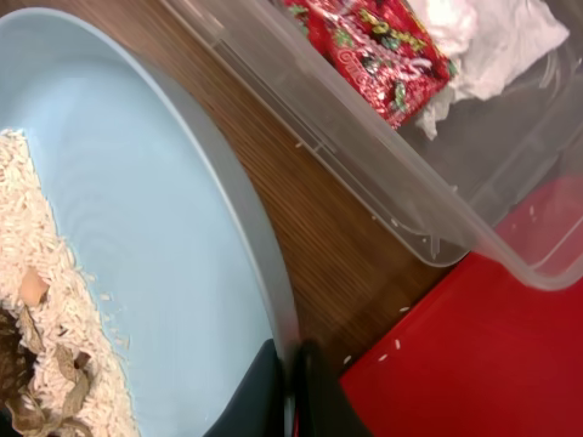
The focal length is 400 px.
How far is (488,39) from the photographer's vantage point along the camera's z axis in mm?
234

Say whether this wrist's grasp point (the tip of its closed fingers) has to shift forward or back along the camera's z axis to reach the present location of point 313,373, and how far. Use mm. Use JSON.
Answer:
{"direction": "back", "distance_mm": 22}

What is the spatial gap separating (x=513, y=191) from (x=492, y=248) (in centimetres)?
11.7

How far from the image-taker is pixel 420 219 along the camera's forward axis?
24.8 cm

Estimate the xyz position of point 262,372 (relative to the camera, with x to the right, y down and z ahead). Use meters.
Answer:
(-0.005, 0.029, 0.074)

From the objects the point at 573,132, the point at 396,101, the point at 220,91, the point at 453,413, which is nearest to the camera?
the point at 396,101

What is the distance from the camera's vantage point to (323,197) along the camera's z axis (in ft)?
0.818

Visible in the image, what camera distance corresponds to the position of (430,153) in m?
0.252

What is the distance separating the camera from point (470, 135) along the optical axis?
254mm

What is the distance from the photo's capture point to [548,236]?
0.176m

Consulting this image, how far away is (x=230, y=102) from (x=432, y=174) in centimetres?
13.4

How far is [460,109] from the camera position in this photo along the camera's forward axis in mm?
250

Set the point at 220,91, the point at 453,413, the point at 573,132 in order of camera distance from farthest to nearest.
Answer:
the point at 453,413, the point at 573,132, the point at 220,91

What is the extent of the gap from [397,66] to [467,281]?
0.499ft

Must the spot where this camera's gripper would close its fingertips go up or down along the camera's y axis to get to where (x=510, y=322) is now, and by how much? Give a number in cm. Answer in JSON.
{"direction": "down", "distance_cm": 4.0}

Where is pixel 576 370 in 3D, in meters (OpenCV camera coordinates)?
(0.214, 0.115, 0.292)

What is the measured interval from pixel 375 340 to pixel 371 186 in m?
0.104

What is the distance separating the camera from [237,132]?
0.776 feet

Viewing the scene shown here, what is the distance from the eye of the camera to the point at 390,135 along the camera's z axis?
0.145 metres

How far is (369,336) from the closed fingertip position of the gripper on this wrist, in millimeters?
182

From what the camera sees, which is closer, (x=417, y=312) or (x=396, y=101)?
(x=396, y=101)

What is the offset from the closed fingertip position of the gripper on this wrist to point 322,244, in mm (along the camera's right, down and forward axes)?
(20, -17, 157)

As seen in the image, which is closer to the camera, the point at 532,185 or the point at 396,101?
the point at 396,101

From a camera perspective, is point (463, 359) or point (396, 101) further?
point (463, 359)

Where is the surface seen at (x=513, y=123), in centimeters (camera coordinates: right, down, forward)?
(14.6, -6.3, 25.7)

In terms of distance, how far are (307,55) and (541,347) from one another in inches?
10.83

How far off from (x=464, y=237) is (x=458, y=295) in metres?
0.092
